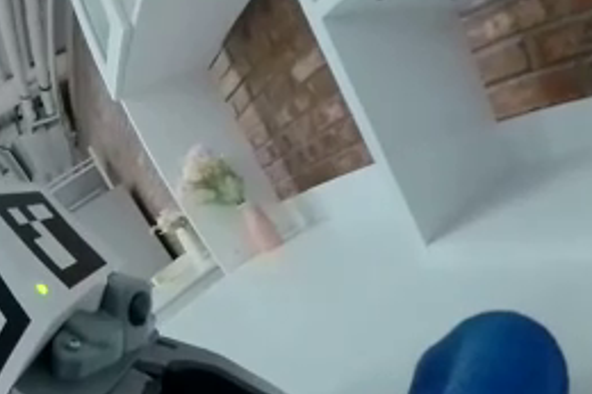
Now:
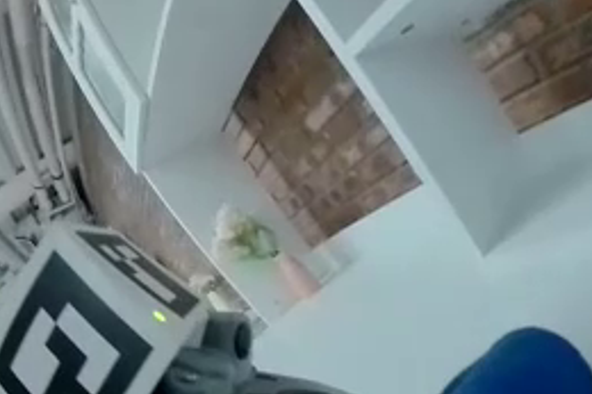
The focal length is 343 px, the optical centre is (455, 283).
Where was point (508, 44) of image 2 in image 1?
[506, 26]
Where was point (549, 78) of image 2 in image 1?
[541, 69]
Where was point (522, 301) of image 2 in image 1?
[456, 299]
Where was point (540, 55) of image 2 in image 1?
[537, 44]
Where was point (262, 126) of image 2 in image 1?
[250, 67]
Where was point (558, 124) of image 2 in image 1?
[539, 119]
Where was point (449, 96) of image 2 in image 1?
[424, 72]
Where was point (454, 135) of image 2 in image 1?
[419, 114]
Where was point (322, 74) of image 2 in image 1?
hidden
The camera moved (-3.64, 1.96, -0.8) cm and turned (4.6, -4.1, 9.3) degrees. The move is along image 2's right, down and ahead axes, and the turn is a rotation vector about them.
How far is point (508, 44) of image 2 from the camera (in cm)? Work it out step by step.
Match in image 1: (506, 26)
Lens distortion: too large to triangulate
Estimated depth ~ 47.4 cm
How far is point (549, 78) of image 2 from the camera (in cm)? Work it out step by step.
Match in image 1: (541, 69)
Lens distortion: too large to triangulate
Estimated depth ~ 48.4 cm
